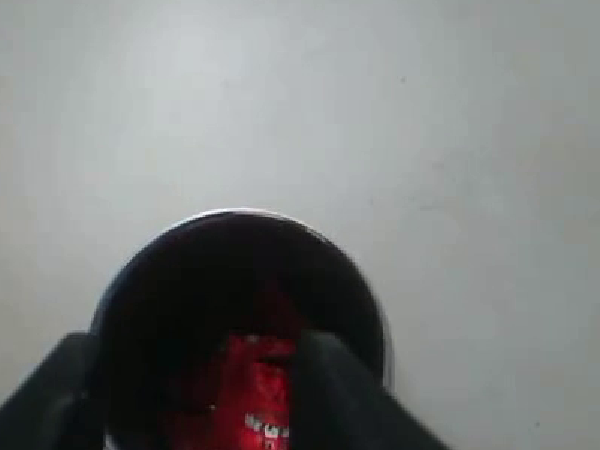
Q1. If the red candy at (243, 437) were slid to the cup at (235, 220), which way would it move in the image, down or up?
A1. Up

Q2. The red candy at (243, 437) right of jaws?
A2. Yes

